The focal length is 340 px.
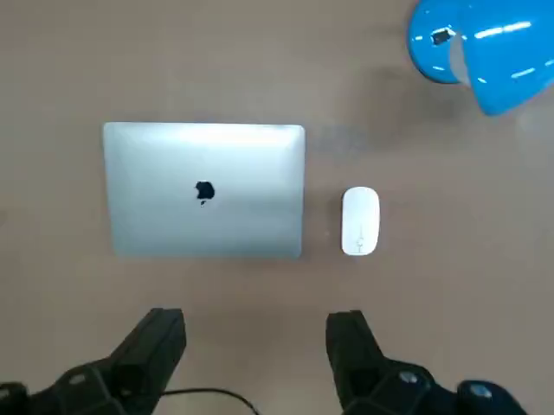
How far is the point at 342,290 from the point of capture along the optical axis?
56.6cm

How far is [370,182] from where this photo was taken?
1.748 ft

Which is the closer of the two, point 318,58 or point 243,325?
point 318,58

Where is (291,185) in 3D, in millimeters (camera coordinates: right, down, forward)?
(18, -40, 524)

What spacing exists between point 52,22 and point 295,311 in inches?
22.60

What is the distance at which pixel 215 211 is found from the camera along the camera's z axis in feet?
1.730

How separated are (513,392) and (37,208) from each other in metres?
0.888

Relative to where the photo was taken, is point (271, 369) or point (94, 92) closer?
point (94, 92)

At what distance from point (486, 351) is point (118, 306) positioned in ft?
2.133

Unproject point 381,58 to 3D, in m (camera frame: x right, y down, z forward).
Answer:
(0.152, -0.229, 0.498)

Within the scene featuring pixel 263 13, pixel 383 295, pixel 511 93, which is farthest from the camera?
pixel 383 295

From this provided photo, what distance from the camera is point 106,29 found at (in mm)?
480

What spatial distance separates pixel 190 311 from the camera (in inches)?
22.25

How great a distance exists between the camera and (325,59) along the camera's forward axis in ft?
1.628

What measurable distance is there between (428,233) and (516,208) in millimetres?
150

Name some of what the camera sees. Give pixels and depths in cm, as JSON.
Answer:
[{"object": "white mouse", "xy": [360, 221], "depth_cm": 53.3}]

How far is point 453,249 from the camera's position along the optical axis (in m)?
0.558

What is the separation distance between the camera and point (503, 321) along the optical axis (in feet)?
1.920
